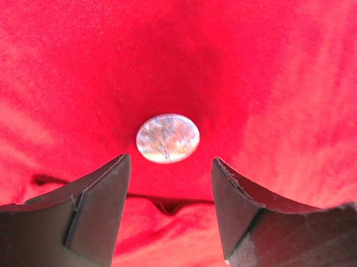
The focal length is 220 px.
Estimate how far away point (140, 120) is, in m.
0.14
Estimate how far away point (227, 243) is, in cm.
10.0
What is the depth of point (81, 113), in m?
0.13
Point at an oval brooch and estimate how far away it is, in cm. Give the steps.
Pixel: (167, 138)
Opposite edges: (136, 138), (199, 138)
Span in pixels = 199 - 136 = 63 px
Physical span: about 4.5 cm
Depth = focal length * physical span / span in pixels = 220 * 4.5 / 63 = 15.7 cm
